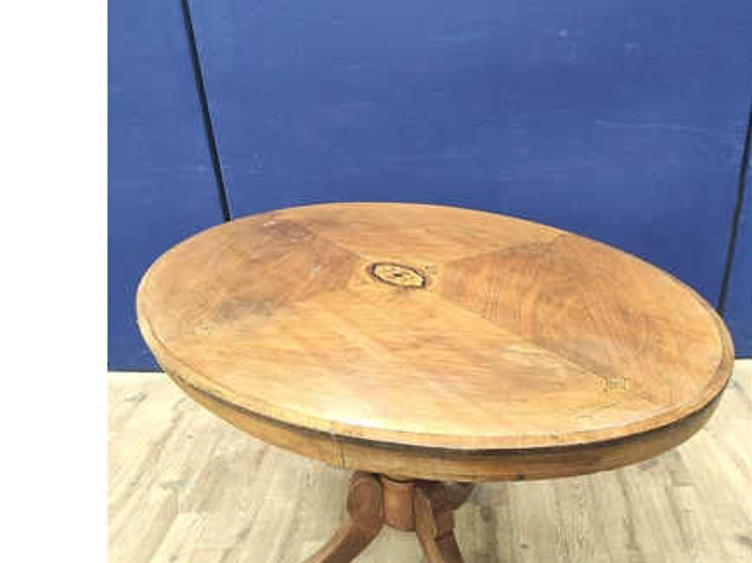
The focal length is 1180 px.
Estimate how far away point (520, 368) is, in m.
1.981
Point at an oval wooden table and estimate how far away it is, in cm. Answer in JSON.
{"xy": [434, 364], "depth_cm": 199.1}
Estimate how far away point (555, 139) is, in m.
2.961
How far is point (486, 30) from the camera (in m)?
2.821
